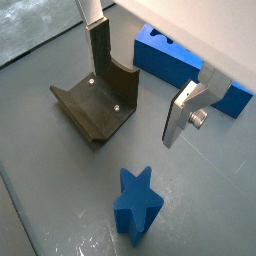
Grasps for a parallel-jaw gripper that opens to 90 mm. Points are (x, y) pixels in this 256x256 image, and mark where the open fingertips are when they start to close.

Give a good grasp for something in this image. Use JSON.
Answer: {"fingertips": [[109, 194], [167, 219]]}

